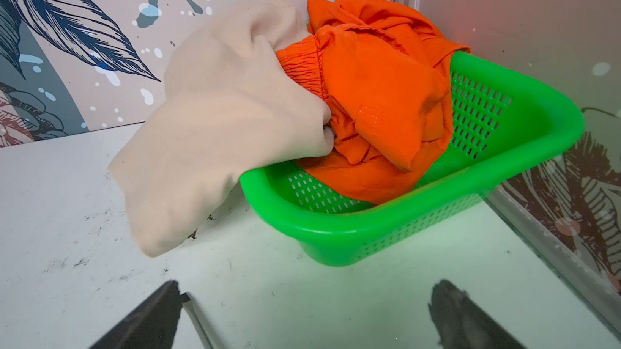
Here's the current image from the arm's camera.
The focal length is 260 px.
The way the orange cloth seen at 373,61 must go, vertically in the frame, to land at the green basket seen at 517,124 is down.
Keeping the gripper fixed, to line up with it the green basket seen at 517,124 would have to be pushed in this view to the left.
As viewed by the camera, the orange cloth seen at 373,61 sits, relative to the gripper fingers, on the right.
